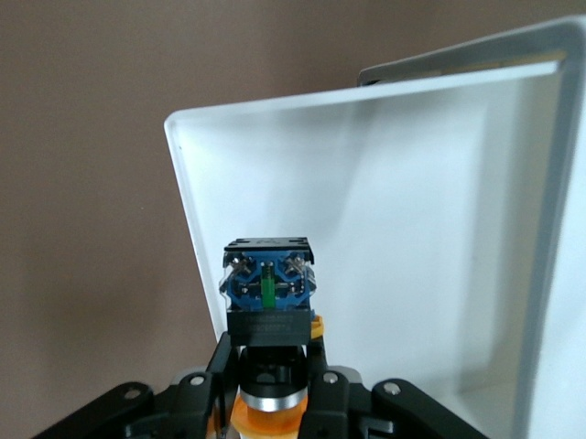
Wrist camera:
The photo places the yellow button @ 318,327 at a depth of 6.0 inches.
Looking at pixel 153,367 and pixel 446,223, what sits nearer the lens is pixel 446,223.
From where the picture was taken, pixel 385,401 is about 4.1 inches away.
Seen from the camera, pixel 262,244 lies at a depth of 5.7 inches.
The z-distance from the camera to pixel 482,108 is 8.3 inches.
The distance between the camera and pixel 146,360 comes out to 19.5 inches.
Between pixel 146,360 and the yellow button @ 318,327, the distance is 17.2 inches.
The range from the camera to pixel 170,369 is 20.0 inches.
